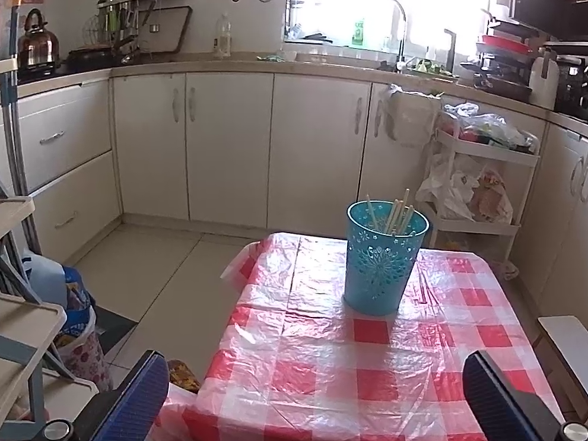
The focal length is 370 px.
width of the teal cup	4.4 inches
longest extent of the teal cup	7.8 inches
farther of the teal cup and the table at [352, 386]	the teal cup
